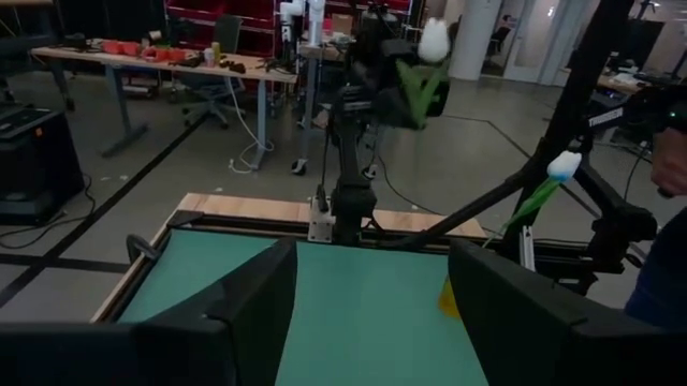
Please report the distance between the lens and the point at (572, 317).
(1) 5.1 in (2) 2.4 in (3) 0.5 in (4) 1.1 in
2
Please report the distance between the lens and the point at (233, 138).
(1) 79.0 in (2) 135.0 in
2
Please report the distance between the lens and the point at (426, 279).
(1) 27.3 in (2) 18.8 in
1
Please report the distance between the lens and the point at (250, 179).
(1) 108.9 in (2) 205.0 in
1
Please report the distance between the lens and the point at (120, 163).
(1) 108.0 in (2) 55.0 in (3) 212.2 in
1
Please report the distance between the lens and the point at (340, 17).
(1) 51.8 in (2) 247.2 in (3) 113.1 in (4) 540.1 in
3
